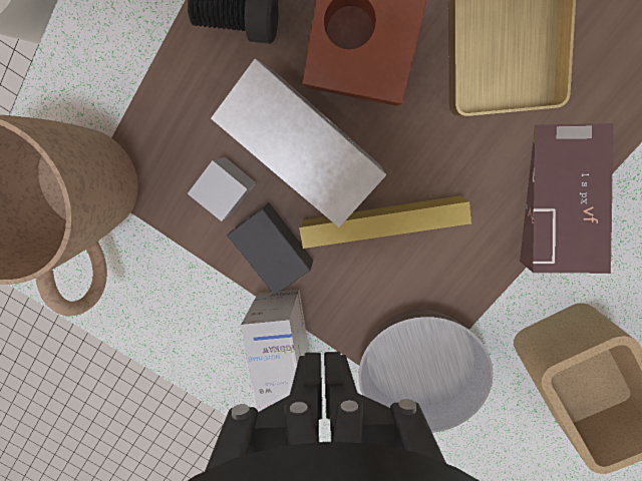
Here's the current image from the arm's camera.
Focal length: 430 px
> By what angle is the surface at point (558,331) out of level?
90 degrees
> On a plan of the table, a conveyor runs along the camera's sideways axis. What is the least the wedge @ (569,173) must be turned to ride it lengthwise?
89 degrees
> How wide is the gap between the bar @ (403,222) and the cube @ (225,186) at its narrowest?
0.045 m
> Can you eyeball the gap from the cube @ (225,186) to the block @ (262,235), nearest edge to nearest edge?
0.010 m
